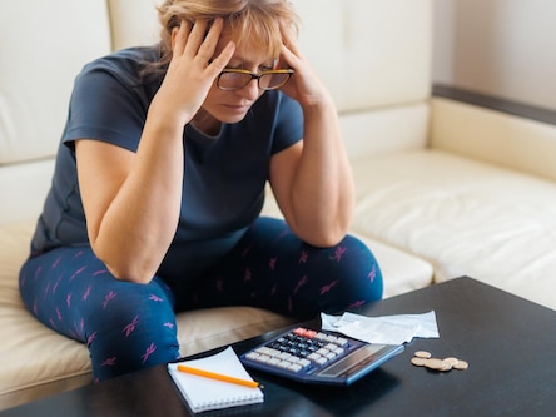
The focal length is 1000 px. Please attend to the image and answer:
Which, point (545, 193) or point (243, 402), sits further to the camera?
point (545, 193)

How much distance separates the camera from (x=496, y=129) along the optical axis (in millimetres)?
2759

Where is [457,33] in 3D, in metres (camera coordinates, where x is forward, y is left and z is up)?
(3.32, -0.60, 0.59)

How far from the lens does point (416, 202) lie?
2.42 metres

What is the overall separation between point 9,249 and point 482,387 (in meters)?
1.12

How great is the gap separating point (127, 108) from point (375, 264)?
541 millimetres

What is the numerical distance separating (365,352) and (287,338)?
0.12 meters

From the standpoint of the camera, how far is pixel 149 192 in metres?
1.51

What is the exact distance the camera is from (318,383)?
1.36m

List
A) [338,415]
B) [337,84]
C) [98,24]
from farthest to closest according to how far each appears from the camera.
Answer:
[337,84] > [98,24] > [338,415]

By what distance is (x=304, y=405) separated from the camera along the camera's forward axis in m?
1.32

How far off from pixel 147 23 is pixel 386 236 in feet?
2.46

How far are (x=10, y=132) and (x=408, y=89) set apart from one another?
1.20 m

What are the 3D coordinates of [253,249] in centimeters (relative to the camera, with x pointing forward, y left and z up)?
(188, 5, -8)

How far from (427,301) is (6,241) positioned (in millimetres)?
953

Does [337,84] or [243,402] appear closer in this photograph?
[243,402]

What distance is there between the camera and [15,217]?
226 cm

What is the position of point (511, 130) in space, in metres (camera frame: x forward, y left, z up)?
(2.71, -0.64, 0.21)

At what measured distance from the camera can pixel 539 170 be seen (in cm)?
266

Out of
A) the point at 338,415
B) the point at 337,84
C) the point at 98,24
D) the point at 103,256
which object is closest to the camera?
the point at 338,415

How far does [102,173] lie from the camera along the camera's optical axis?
1561 mm

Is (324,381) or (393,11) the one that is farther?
(393,11)

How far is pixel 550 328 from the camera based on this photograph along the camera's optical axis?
1554 mm
